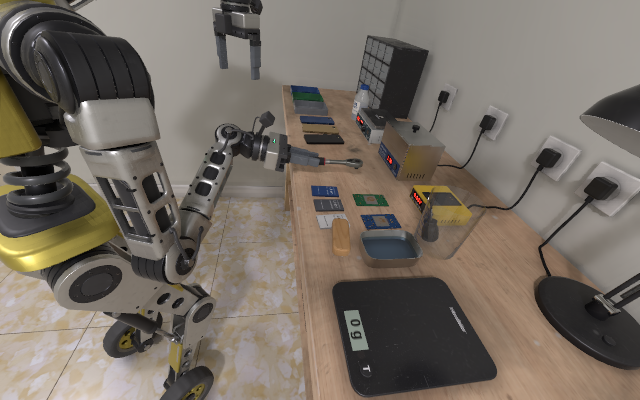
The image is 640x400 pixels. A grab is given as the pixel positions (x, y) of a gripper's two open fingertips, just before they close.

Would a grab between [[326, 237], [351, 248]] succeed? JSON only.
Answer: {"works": true}

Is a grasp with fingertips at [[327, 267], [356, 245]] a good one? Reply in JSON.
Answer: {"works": false, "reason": "slips"}

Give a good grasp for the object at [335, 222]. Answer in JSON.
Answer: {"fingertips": [[325, 240], [352, 244]]}

